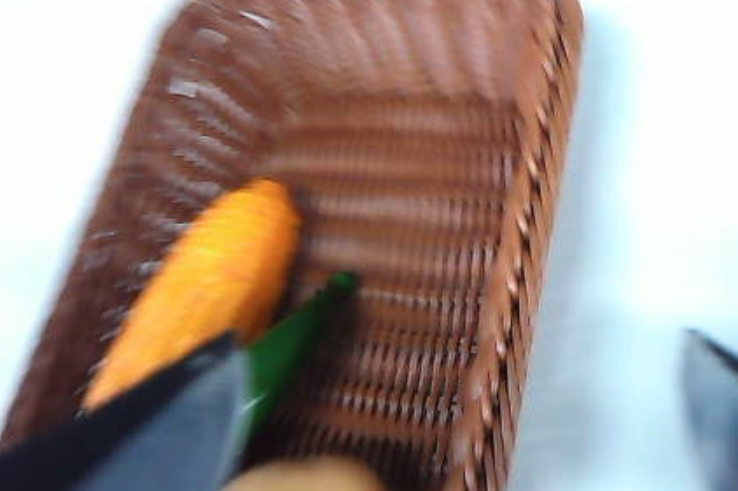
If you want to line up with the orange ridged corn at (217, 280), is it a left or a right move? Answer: Going by the photo, left.
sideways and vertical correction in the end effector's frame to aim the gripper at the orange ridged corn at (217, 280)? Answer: Shift 0.09m to the left and 0.07m down.
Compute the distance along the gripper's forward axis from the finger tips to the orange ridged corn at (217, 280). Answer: That'd be 0.16m.
